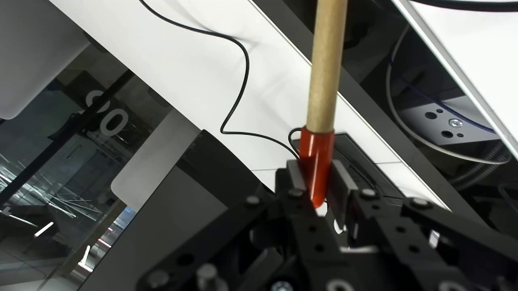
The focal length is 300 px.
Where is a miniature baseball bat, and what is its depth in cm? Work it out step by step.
Pixel: (325, 68)
Edge pixels: (308, 101), (335, 104)
Apparent size = √((335 − 308)² + (104 − 101)²) = 27 px
True size ≈ 1.4 cm
Depth = focal length × true size ÷ apparent size = 300 × 1.4 ÷ 27 = 15.6 cm
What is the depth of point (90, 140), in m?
4.576
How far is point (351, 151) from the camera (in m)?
0.584
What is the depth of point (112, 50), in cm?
93.9
